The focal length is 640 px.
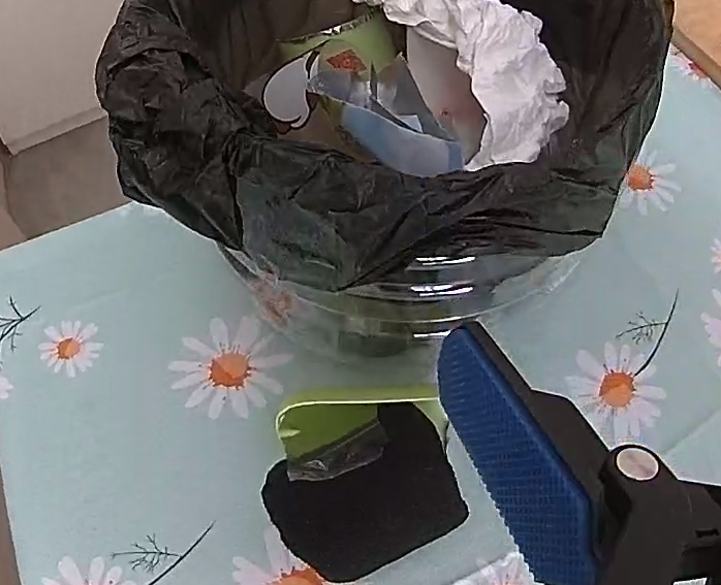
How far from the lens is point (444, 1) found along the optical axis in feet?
1.037

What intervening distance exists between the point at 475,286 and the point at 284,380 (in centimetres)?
14.0

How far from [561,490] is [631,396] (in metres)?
0.297

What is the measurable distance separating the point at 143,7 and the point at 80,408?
9.18 inches

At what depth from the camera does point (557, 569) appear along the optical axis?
7.9 centimetres

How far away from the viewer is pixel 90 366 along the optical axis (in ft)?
1.174

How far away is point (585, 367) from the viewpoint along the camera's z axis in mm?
355

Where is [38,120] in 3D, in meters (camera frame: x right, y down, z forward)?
(-0.770, -0.404, 1.349)

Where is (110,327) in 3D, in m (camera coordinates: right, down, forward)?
(-0.152, 0.025, 0.372)

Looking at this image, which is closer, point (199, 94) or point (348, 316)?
point (199, 94)

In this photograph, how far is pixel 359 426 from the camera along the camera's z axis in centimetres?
29.0

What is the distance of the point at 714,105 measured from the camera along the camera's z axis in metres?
0.448

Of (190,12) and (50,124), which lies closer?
(190,12)

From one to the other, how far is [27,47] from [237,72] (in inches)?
44.62

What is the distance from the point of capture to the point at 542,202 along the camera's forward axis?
203 millimetres

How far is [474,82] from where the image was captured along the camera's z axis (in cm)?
30.5

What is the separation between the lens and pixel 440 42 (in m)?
0.331

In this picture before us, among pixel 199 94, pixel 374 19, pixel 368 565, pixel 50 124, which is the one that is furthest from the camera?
pixel 50 124

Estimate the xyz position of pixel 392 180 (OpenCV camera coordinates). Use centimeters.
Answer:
(1.0, -3.3, 19.0)

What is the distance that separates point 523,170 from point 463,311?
102 mm

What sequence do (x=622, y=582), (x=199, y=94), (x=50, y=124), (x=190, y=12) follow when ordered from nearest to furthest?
(x=622, y=582)
(x=199, y=94)
(x=190, y=12)
(x=50, y=124)

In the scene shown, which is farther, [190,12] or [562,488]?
[190,12]

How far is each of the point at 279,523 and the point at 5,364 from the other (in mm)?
211
